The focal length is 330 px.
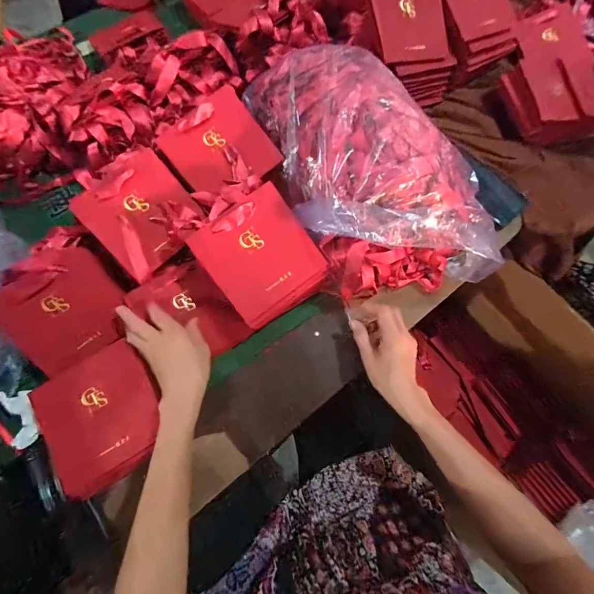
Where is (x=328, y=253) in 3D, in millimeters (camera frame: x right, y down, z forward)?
(44, -63, 467)

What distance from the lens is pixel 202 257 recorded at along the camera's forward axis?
432 millimetres

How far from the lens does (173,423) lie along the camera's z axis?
38.5cm

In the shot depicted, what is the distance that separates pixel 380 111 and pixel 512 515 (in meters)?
0.505

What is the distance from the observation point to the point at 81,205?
1.392 ft

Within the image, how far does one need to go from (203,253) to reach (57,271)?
0.654 feet

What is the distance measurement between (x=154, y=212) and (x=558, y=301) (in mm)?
716

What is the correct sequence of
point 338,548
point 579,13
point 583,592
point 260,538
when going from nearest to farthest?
point 583,592
point 338,548
point 260,538
point 579,13

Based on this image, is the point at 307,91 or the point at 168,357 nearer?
the point at 168,357

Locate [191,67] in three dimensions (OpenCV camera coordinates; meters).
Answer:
(-0.178, -0.387, 0.530)

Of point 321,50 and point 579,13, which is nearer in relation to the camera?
point 321,50

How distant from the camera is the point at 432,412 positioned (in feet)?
1.412

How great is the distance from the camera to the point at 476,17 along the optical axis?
2.044 feet

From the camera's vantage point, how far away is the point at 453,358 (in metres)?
0.826

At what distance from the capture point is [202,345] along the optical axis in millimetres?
445

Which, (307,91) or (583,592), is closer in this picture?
(583,592)

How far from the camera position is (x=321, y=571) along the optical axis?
0.432 meters

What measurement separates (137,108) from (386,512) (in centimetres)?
73.7

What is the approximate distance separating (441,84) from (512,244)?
0.332 meters

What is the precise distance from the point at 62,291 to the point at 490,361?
0.843 m

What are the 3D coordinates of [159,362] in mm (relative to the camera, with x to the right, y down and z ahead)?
(-178, 82, 421)

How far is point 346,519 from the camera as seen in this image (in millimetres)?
491

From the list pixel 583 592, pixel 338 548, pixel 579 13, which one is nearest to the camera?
pixel 583 592
